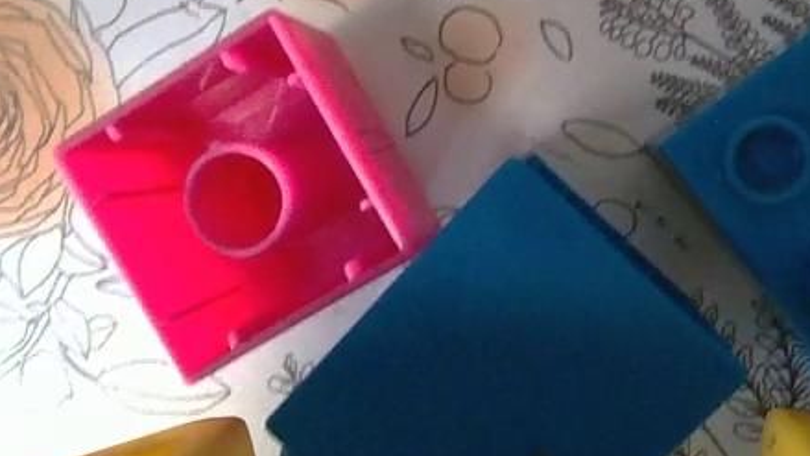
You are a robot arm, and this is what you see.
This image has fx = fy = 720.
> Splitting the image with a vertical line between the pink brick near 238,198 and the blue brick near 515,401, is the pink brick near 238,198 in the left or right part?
Left
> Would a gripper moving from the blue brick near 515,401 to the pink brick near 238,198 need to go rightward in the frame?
No
